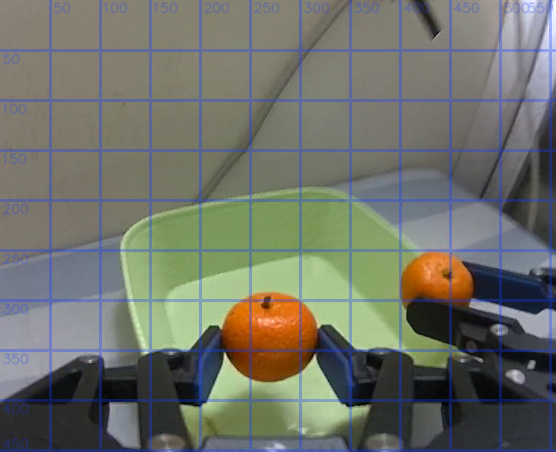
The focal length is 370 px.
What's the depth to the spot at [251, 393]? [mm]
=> 196 millimeters
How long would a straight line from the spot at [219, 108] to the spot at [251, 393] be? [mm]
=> 216 millimeters
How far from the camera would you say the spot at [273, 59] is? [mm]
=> 284 millimeters
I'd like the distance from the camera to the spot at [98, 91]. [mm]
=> 228 millimeters
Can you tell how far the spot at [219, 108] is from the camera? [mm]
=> 288 millimeters
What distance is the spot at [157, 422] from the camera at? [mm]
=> 63 millimeters
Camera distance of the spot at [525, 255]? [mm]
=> 343 millimeters
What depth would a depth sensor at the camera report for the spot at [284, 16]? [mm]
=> 265 millimeters
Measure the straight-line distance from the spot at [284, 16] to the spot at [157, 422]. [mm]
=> 292 millimeters
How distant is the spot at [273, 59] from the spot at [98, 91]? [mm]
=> 143 millimeters
